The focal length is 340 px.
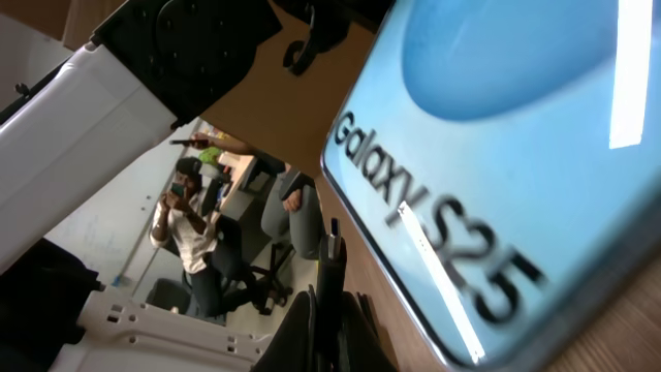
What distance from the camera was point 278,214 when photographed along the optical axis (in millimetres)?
1633

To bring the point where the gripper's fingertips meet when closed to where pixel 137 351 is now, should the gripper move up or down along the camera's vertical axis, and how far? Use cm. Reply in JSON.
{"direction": "down", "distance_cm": 10.1}

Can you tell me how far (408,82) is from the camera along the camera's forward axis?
0.210ft

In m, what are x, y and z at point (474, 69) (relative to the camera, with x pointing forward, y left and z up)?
(0.049, -0.022, 0.017)

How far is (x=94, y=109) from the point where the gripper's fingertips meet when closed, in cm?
15.7

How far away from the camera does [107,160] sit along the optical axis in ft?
0.595

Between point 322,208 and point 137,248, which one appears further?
point 137,248

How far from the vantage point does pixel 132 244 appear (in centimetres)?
289.5

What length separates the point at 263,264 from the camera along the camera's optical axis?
2735 mm

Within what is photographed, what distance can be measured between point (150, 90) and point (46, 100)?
0.161ft

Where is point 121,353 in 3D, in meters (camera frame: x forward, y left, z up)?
(0.264, 0.164, -0.134)

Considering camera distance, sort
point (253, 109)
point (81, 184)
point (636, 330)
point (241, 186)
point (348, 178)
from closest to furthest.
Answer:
point (348, 178)
point (81, 184)
point (636, 330)
point (253, 109)
point (241, 186)

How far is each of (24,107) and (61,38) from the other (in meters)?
0.671

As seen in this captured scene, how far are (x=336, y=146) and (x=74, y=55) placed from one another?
15.4cm

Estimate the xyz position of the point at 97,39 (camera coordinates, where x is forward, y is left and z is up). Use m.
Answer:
(0.156, 0.108, 0.068)

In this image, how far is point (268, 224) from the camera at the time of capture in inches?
66.31

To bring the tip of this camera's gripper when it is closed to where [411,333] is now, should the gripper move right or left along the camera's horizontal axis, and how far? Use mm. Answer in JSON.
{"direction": "right", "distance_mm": 110}

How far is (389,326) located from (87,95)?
1.449 ft

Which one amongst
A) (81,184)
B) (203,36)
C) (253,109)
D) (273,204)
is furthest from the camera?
(273,204)

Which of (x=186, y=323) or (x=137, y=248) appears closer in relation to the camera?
(x=186, y=323)

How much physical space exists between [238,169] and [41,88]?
6.813 ft

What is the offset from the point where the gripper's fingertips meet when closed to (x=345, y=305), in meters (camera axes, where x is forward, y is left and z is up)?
(-0.013, -0.005, 0.006)

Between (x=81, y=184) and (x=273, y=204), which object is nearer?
(x=81, y=184)

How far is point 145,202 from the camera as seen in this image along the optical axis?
280.5 cm

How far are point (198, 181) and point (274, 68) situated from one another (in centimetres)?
190.8

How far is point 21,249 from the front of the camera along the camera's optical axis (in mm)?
199

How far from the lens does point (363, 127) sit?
7.5 centimetres
